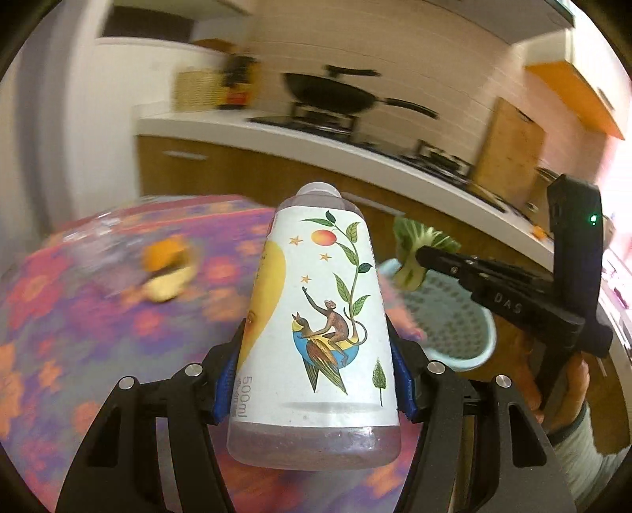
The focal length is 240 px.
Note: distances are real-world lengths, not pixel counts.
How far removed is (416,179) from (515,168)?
31.29 inches

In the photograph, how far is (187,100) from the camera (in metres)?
0.56

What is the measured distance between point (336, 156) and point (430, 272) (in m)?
0.33

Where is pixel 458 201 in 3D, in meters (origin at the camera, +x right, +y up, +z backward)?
(0.300, 0.126, -0.439)

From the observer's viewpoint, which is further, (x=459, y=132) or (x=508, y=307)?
(x=459, y=132)

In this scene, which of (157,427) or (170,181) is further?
(170,181)

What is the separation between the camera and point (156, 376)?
0.15 metres

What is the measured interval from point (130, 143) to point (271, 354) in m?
0.76

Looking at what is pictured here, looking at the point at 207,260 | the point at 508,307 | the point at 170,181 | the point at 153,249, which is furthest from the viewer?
the point at 170,181

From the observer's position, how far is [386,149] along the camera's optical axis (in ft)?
1.83

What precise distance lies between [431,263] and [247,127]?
0.46 meters

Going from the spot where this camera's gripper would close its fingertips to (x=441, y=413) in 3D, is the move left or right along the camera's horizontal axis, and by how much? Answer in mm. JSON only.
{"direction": "right", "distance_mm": 38}

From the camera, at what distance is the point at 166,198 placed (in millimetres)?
352

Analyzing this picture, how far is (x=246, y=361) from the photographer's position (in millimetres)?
82

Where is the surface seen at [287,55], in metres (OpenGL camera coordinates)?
(-0.125, 0.885, -0.759)

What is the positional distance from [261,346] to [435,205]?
486mm

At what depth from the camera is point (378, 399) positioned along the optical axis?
7.1 cm

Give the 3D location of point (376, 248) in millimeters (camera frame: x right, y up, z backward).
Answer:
(143, 31, -565)

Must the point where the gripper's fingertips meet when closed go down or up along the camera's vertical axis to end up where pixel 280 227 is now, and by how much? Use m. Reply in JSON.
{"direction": "up", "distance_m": 0.053}

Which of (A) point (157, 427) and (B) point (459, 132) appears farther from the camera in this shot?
(B) point (459, 132)

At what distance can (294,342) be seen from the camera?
8.2cm

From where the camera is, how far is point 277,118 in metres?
0.62

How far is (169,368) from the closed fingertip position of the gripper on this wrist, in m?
0.14

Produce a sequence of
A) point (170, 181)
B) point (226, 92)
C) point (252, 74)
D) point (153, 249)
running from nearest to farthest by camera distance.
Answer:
1. point (153, 249)
2. point (170, 181)
3. point (226, 92)
4. point (252, 74)

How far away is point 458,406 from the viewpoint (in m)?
0.06

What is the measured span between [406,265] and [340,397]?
0.540ft

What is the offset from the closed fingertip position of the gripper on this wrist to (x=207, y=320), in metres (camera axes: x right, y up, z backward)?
(-0.102, -0.021, -0.076)
